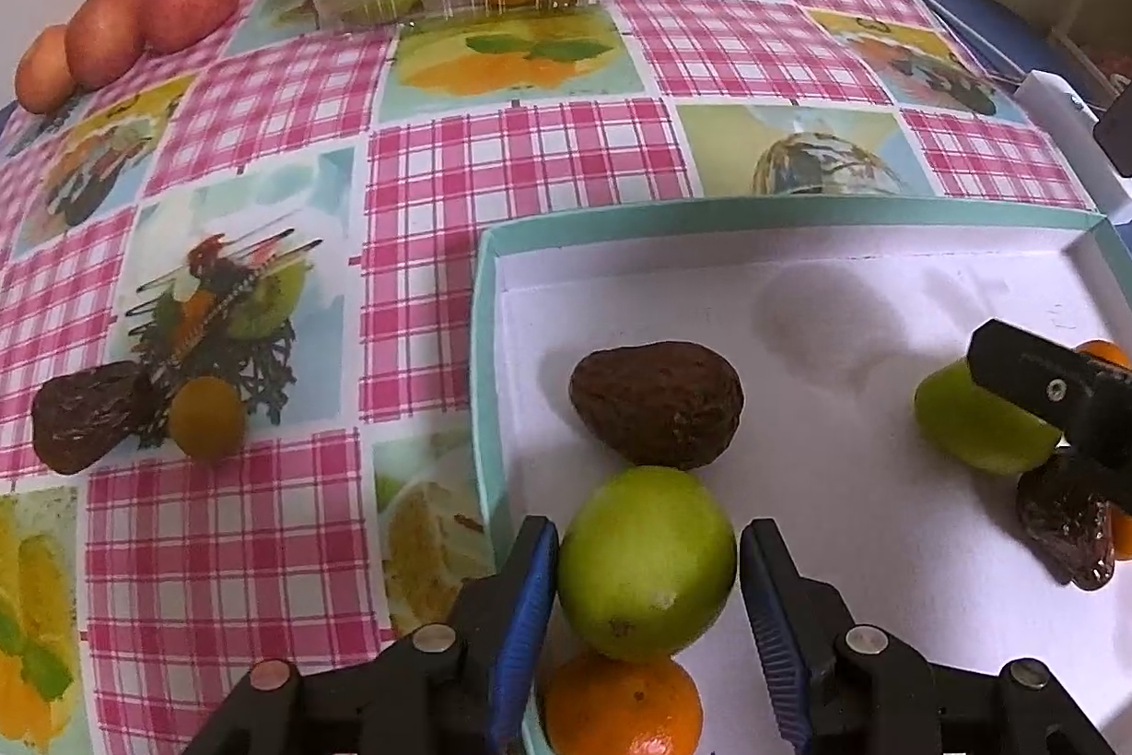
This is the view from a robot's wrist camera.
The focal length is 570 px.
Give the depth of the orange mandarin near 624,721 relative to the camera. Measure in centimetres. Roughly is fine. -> Roughly 10 centimetres
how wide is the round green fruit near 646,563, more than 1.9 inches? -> No
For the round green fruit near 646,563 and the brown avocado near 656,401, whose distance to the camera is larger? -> The brown avocado
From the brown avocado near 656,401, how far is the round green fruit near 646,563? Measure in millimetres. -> Roughly 49 millimetres
